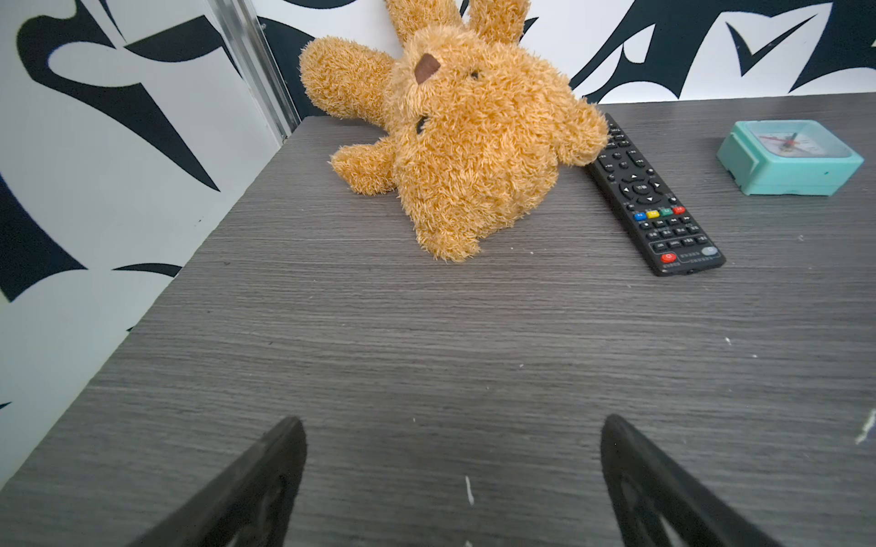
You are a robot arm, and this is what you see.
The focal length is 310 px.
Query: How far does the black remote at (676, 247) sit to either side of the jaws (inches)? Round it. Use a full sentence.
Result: The lateral offset of the black remote at (676, 247) from the gripper fingertips is 6 inches right.
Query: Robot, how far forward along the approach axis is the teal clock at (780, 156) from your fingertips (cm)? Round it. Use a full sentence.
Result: Counting only the direction the gripper points, the teal clock at (780, 156) is ahead of the jaw tips by 17 centimeters.
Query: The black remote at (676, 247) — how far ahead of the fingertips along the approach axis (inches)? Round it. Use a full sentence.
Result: The fingertips would come level with the black remote at (676, 247) after a forward move of 5 inches.
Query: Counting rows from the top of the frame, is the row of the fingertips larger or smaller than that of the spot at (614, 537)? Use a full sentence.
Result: The row number is smaller for the fingertips.
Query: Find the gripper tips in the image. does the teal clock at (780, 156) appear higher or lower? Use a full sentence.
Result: The teal clock at (780, 156) is higher in the image.
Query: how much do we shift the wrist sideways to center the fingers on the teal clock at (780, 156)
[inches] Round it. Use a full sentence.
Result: The left/right displacement of the teal clock at (780, 156) relative to the tool tip is 10 inches right.
